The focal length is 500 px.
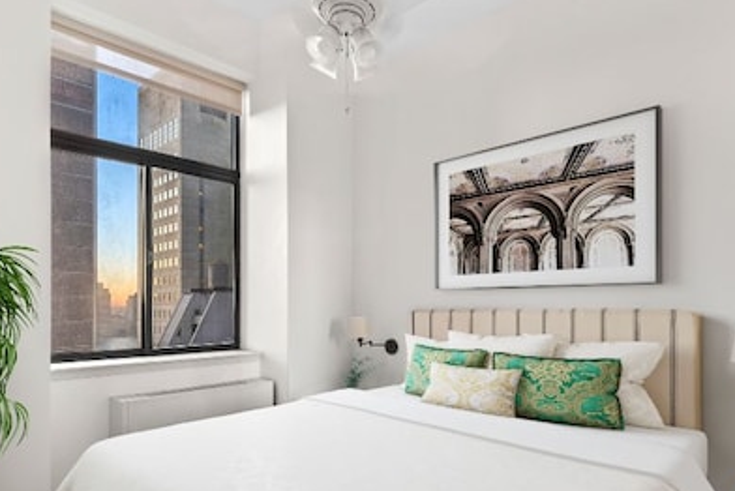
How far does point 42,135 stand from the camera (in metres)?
2.47

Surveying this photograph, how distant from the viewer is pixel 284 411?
2.34m

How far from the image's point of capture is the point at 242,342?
12.2 feet

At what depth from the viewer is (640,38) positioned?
8.38 ft

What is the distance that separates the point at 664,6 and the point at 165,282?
10.7 ft

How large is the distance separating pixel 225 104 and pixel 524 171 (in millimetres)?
2146

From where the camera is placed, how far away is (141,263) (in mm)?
3355

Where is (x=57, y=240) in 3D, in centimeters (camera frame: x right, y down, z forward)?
(-181, -1, 304)

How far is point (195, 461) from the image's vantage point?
161 centimetres

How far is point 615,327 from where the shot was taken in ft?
7.76

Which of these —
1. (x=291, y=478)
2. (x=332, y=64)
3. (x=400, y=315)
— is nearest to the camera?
(x=291, y=478)

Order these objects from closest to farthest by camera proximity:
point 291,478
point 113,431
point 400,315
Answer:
point 291,478 → point 113,431 → point 400,315

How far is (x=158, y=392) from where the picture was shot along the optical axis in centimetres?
298

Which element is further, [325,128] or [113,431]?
[325,128]

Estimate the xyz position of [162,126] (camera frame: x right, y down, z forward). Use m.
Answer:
(-1.36, -0.77, 3.53)

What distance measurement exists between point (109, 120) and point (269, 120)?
998 millimetres

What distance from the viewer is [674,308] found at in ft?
7.45

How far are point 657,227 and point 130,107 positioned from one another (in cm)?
319

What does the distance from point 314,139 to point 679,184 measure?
94.1 inches

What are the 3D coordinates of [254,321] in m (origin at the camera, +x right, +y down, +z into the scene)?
(-0.82, 0.57, 3.65)

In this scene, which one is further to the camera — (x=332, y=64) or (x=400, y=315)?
(x=400, y=315)

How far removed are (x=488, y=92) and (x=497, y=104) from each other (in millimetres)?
109
